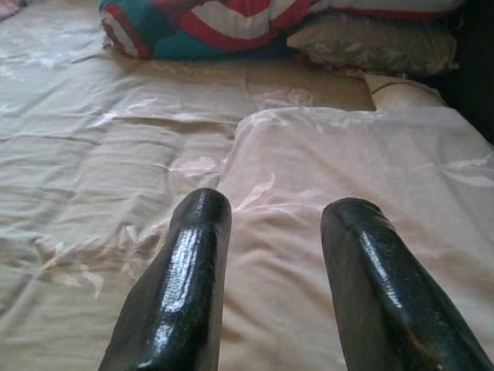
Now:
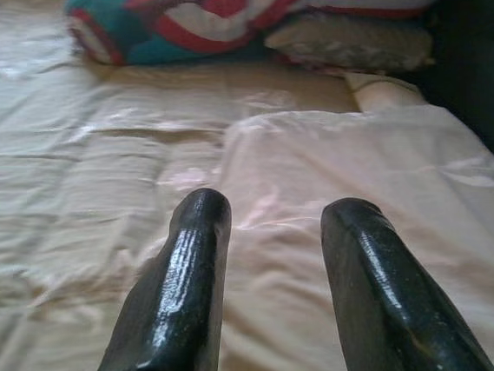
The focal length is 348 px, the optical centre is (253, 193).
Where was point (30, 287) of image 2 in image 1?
[42, 252]
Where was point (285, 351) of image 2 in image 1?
[257, 319]
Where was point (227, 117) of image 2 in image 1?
[242, 112]
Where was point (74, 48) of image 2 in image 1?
[105, 41]
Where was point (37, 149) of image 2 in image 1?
[62, 132]
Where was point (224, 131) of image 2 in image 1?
[237, 124]
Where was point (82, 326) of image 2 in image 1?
[84, 289]
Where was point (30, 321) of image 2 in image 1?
[39, 281]
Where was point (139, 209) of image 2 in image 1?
[148, 191]
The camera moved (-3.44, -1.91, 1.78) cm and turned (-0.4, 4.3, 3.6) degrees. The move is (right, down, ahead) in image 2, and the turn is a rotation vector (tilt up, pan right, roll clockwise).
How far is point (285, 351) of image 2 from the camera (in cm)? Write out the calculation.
Same point in image 1: (257, 319)
Lens distortion: small
Corrected for the turn = (257, 319) rotated by (0.4, -4.3, -3.6) degrees = (239, 317)
Shift in x = 239 − 285 = -46 px
Pixels from centre = 239 − 253 = -14 px
Depth = (focal length × move right − pixels from centre × move ahead) / shift = (348 × (-3.44) − (-14) × 1.78) / (-46) = (-1197.12 − (-24.92)) / (-46) = -1172.2 / (-46) = 25.5 cm
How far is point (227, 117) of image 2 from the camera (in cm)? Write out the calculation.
Same point in image 1: (242, 112)
Lens distortion: small
Corrected for the turn = (242, 112) rotated by (0.4, -4.3, -3.6) degrees = (211, 111)
Shift in x = 211 − 227 = -16 px
Pixels from centre = 211 − 253 = -42 px
Depth = (focal length × move right − pixels from centre × move ahead) / shift = (348 × (-3.44) − (-42) × 1.78) / (-16) = (-1197.12 − (-74.76)) / (-16) = -1122.36 / (-16) = 70.1 cm
